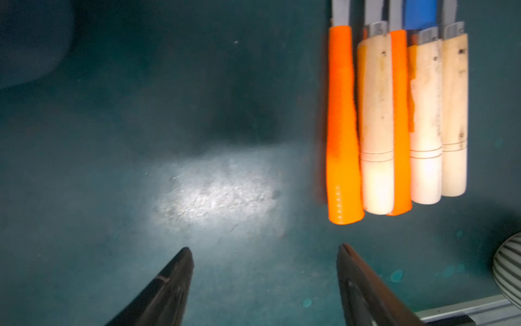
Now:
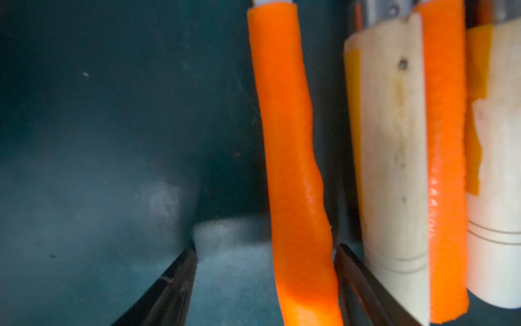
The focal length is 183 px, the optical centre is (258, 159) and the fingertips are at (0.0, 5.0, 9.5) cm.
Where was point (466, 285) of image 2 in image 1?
[410, 194]
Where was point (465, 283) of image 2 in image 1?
[409, 192]
